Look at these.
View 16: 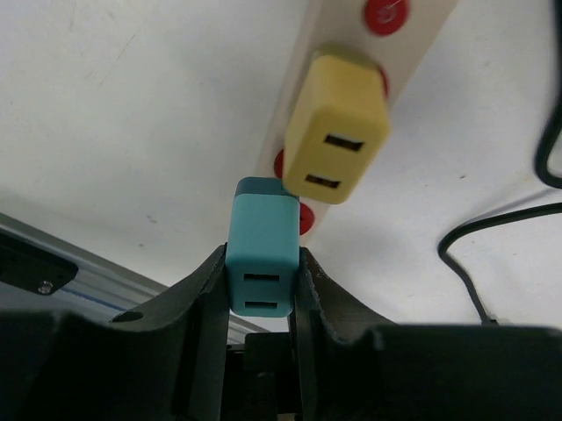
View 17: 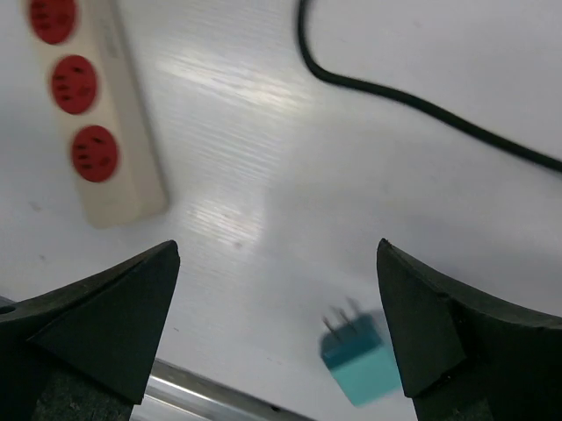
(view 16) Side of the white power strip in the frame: right.
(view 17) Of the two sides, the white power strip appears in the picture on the left.
